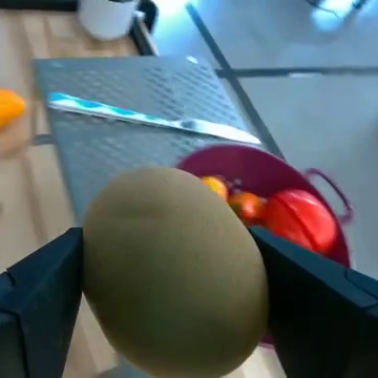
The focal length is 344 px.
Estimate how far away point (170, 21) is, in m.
2.184
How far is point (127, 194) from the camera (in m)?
0.098
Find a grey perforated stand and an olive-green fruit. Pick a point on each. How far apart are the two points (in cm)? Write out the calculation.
Grey perforated stand: at (131, 126), depth ≈ 34.5 cm
Olive-green fruit: at (173, 268), depth ≈ 8.2 cm
Difference across the image ≈ 8.2 cm
Depth difference = 34.5 - 8.2 = 26.3 cm
Straight-line distance = sqrt(difference across the image^2 + depth difference^2) = sqrt(8.2^2 + 26.3^2) = 27.5 cm
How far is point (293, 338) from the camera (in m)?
0.080
